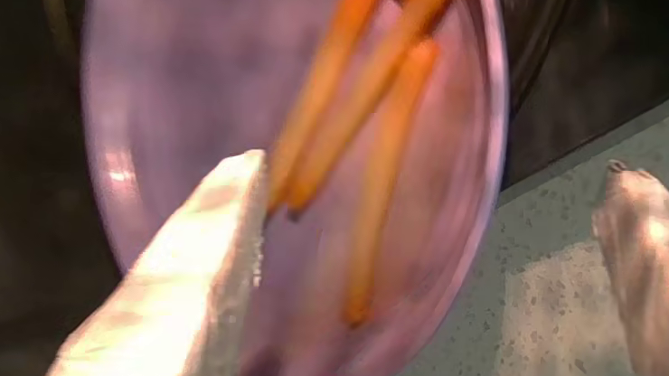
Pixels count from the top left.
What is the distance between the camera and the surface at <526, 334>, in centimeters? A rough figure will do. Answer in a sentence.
The distance between the lens and the surface at <526, 334> is 22 cm.
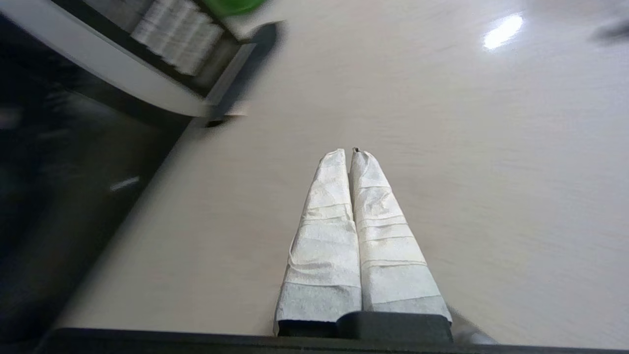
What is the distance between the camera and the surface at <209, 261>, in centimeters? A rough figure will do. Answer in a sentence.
The distance between the lens and the surface at <209, 261> is 41 cm.
